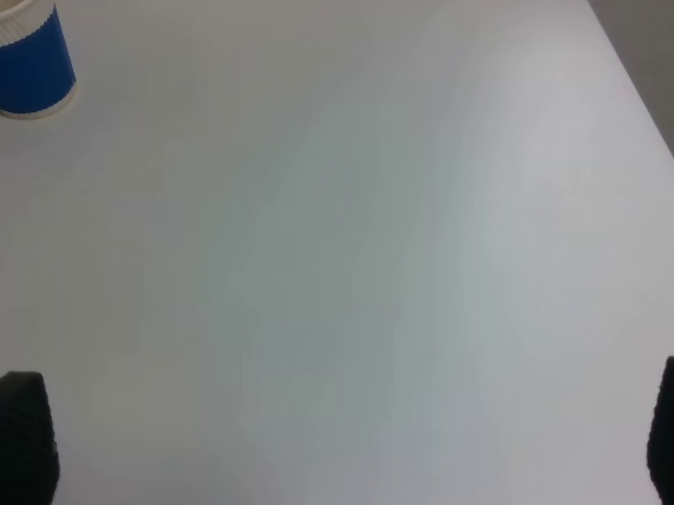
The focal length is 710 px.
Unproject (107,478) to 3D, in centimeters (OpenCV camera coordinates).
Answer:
(-10.4, 10.3, 32.6)

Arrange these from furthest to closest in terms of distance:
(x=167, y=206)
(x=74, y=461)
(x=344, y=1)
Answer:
1. (x=344, y=1)
2. (x=167, y=206)
3. (x=74, y=461)

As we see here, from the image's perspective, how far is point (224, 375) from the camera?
0.355 meters

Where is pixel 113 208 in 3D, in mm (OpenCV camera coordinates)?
(-133, -26, 424)

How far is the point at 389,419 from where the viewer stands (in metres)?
0.339

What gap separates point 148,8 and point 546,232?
342mm

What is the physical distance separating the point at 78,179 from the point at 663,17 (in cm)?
59.2

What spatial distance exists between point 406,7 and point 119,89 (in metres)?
0.217

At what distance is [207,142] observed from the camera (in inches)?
17.92

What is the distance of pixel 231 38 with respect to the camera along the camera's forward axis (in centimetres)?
51.9

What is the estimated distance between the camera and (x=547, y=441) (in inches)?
13.02

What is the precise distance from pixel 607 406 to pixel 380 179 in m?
0.180

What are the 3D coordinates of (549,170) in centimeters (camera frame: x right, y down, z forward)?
(12.7, -4.9, 43.2)

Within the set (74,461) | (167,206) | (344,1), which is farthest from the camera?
(344,1)

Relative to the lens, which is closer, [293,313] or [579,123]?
[293,313]

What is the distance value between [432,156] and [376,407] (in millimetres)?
172

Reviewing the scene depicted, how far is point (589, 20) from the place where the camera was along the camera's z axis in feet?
1.699

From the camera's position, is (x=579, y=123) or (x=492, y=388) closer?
(x=492, y=388)

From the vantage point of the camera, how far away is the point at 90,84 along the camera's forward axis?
1.615 ft

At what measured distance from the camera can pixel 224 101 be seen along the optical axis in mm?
479

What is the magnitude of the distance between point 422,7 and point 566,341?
0.289 meters

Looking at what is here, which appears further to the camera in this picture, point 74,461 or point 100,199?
point 100,199

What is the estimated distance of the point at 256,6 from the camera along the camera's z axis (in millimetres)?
541
